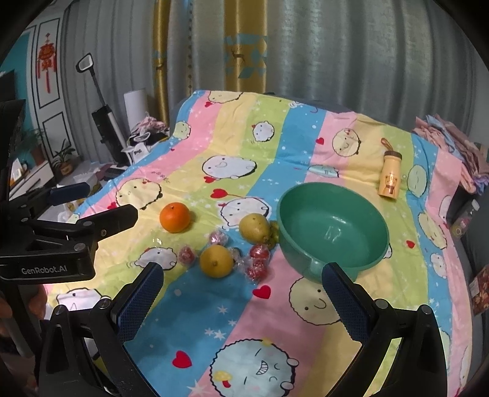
Pushing the yellow bottle to the yellow lemon-like fruit @ [216, 261] moves it, in depth from the camera, closer
Seen from the camera, the offset of the empty green bowl @ [333, 229] from the yellow lemon-like fruit @ [216, 261] is 8.9 in right, 1.3 in up and 3.8 in forward.
Carrying the empty green bowl @ [333, 229] to the yellow-green pear means a horizontal move to the left in the frame.
Going from the yellow bottle @ [390, 175] to the yellow-green pear @ [254, 227] in camera left/right, up/down and forward/back terms: 15.9 in left, 5.1 in down and 4.0 in back.
